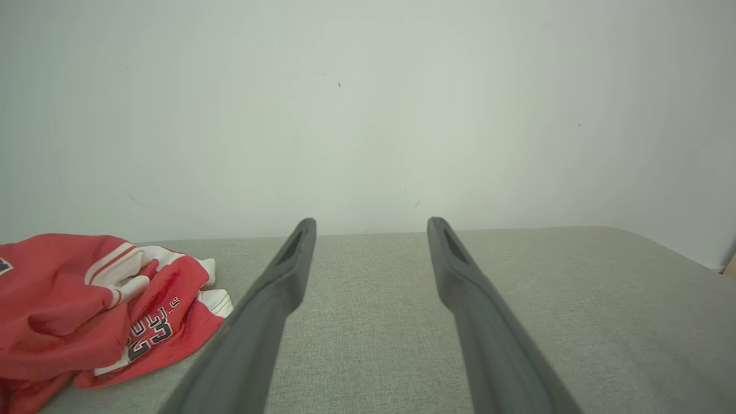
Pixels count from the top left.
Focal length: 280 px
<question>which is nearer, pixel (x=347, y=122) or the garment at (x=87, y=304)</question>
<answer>The garment at (x=87, y=304)</answer>
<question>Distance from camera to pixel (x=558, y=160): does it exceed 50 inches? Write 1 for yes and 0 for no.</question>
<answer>0</answer>
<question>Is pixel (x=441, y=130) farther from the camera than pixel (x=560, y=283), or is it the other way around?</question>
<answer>Pixel (x=441, y=130)</answer>
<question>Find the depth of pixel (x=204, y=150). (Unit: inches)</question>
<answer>Roughly 21.0 inches</answer>
